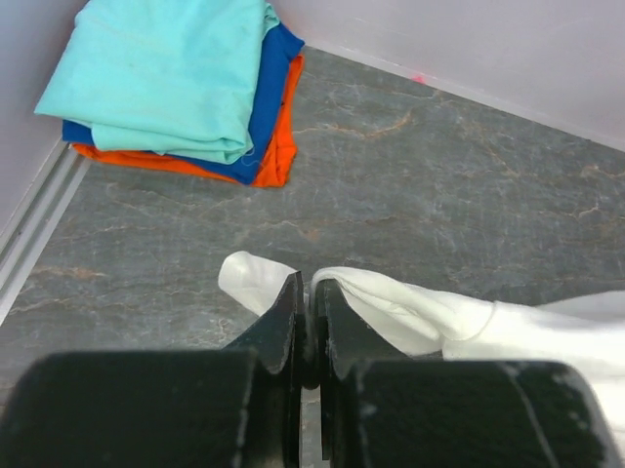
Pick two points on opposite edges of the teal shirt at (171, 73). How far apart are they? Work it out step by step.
Physical size ≈ 19.7 cm
Endpoints: (60, 61), (256, 83)
Apparent size = √((256 − 60)² + (83 − 61)²) = 197 px
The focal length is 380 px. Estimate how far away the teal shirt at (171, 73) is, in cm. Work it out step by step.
Depth = focal length × physical size / apparent size = 380 × 19.7 / 197 = 38.0 cm
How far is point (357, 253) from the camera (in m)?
0.437
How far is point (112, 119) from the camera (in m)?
0.374
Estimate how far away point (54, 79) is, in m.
0.377
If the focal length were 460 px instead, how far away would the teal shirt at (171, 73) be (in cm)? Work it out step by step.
Depth = focal length × physical size / apparent size = 460 × 19.7 / 197 = 46.0 cm
